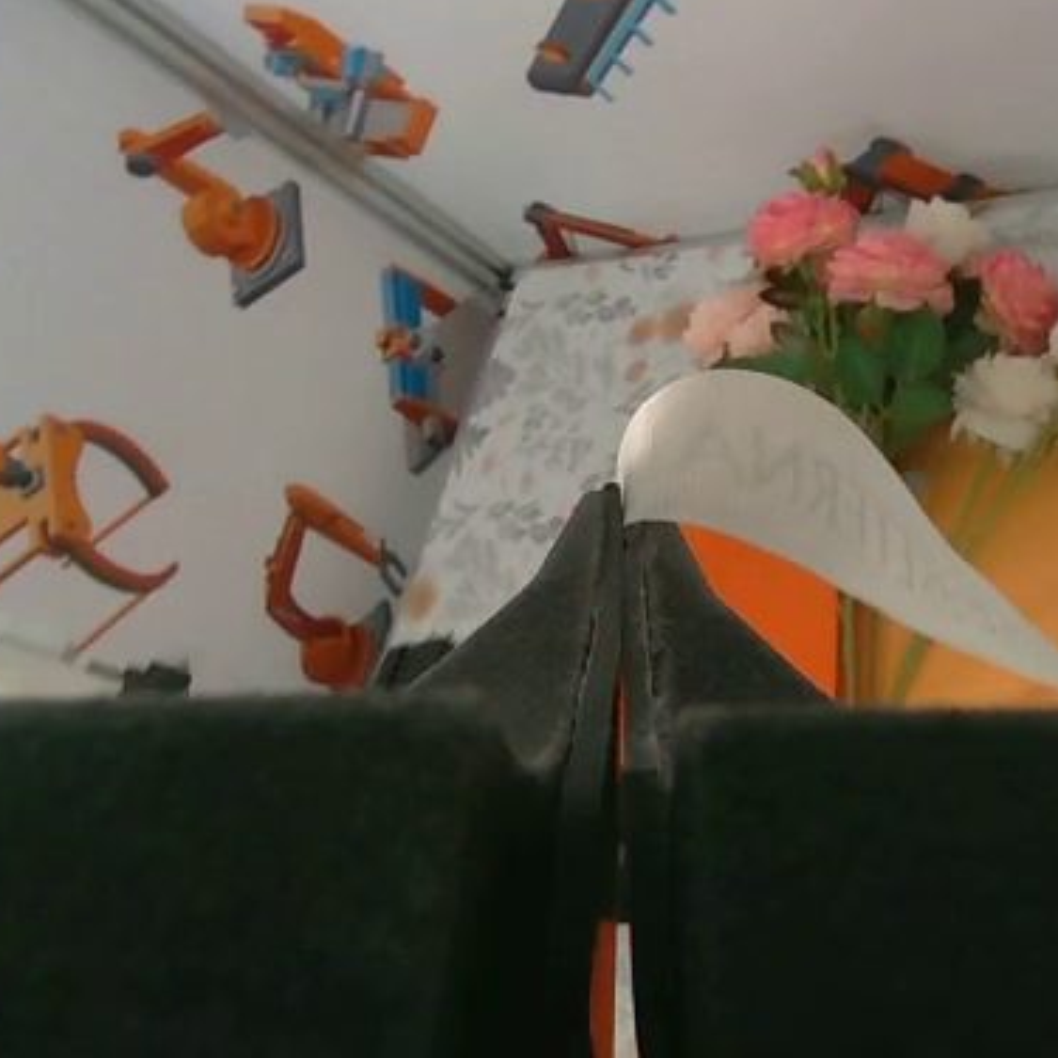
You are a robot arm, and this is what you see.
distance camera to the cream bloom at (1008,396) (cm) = 64.1
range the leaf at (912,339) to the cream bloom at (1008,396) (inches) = 2.5
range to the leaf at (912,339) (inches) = 25.6
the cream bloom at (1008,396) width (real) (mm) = 57
